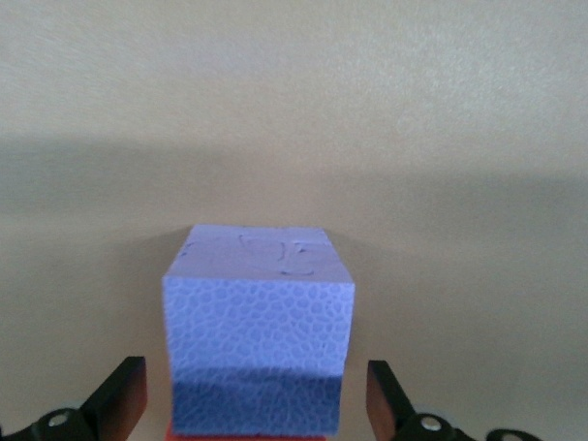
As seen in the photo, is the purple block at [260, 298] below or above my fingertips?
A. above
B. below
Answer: A.
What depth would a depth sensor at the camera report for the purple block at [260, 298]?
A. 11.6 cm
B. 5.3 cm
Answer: A.
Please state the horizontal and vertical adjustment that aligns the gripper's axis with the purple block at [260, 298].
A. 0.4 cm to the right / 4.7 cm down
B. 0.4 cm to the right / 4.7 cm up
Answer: B.
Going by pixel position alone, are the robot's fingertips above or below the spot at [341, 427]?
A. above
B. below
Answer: A.
